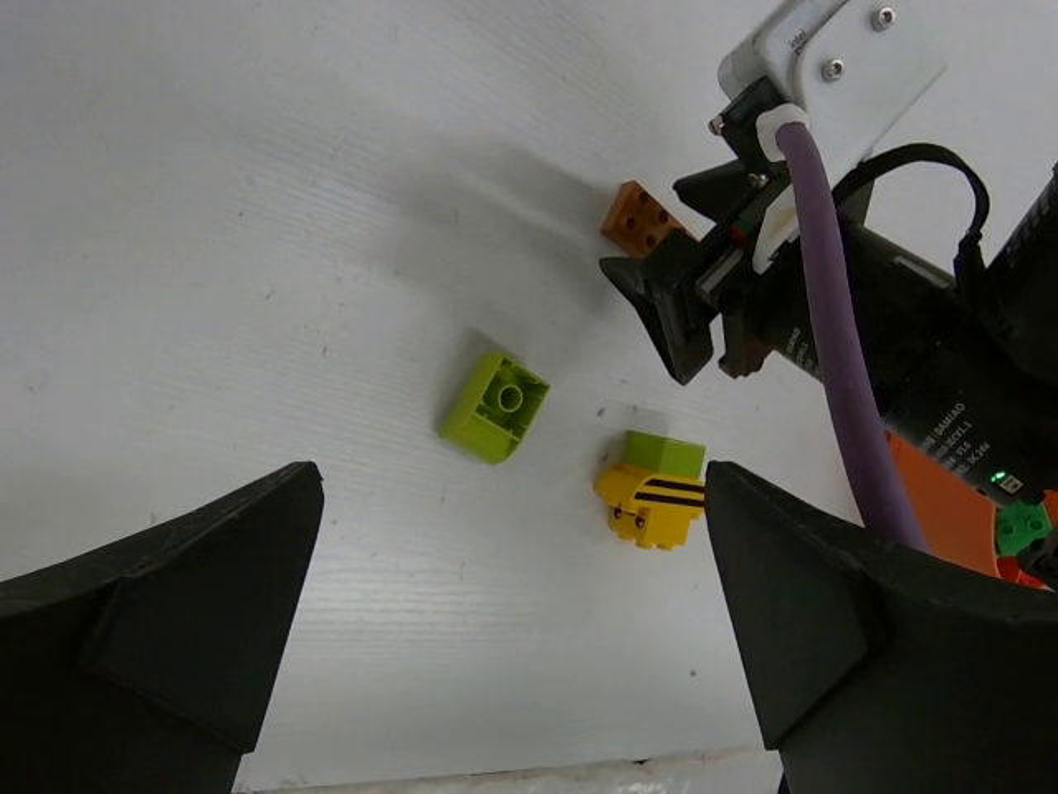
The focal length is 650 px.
> If someone at the camera is told to take the rightmost of the two, which do they pick, the lime plastic brick at (501, 397) or the green lego at (667, 455)?
[1] the green lego
[2] the lime plastic brick
1
> Suppose the image were accidentally flipped horizontally. Would the green lego at (667, 455) then show up to the left or right of the lime plastic brick at (501, 397)?
[1] right
[2] left
2
